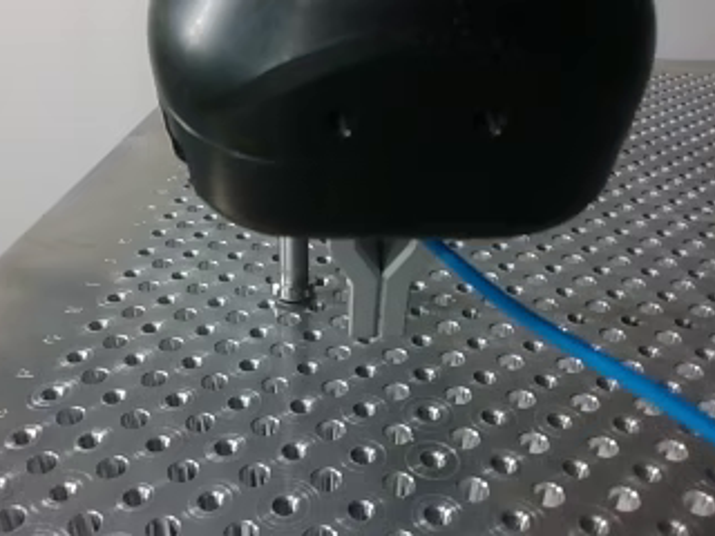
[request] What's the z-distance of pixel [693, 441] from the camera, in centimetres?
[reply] 20.7 cm
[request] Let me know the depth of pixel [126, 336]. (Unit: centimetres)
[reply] 24.4 cm
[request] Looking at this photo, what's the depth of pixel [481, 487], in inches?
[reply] 7.4 in
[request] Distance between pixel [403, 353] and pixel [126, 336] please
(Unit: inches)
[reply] 4.0 in
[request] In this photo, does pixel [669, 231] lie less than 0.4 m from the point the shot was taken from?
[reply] yes
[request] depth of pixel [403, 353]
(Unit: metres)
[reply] 0.242 m
